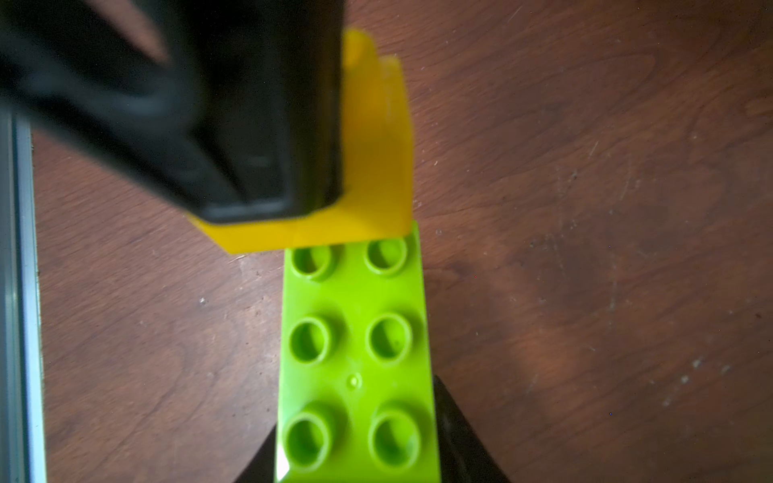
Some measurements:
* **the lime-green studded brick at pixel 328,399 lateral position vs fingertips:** Left: 0.4 in.
